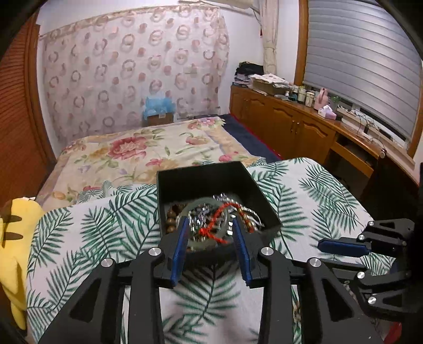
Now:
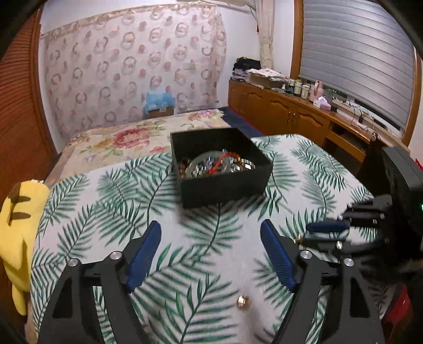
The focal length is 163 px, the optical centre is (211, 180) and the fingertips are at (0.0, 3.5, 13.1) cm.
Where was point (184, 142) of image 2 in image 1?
[174, 184]
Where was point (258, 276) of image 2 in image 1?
out of view
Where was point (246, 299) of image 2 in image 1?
out of view
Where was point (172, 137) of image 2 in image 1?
[159, 177]
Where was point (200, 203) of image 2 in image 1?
[192, 266]
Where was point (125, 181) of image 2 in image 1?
[108, 225]
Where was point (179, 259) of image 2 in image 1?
[169, 328]
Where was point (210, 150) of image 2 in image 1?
[206, 195]
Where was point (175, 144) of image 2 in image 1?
[163, 188]
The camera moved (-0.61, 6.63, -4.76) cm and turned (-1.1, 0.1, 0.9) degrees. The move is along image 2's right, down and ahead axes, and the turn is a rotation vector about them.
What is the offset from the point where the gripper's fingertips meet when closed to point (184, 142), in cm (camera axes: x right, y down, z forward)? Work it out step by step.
In image 1: (174, 184)
Lens distortion: small
With the camera's turn undone = (174, 184) rotated by (1.1, -0.1, -0.9) degrees = (174, 181)
Shift in y = 181 - 142 = 39 px
Pixels from centre = 181 - 180 = 1 px
Depth = (focal length * move down - pixels from centre * move ahead) / shift = (163 * 6.63 - 1 * (-4.76)) / 39 = (1080.69 - (-4.76)) / 39 = 1085.45 / 39 = 27.8 cm
Right of the camera: about -4.7 cm
Down from the camera: about -6.6 cm
Offset = (right, down, depth) - fingertips = (-4.7, -6.6, 27.8) - (0.0, 3.5, 13.1) = (-4.7, -10.1, 14.7) cm
Would the fingertips close on that exact spot? no
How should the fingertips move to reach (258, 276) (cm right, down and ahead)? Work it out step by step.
In image 1: out of view, so can't triangulate
Estimated depth: about 15.0 cm
Right of the camera: about 5.1 cm
Down from the camera: about 10.6 cm
Offset = (right, down, depth) - fingertips = (5.1, 10.6, 15.0) - (0.0, 3.5, 13.1) = (5.1, 7.1, 1.9) cm
Would the fingertips close on that exact spot? no
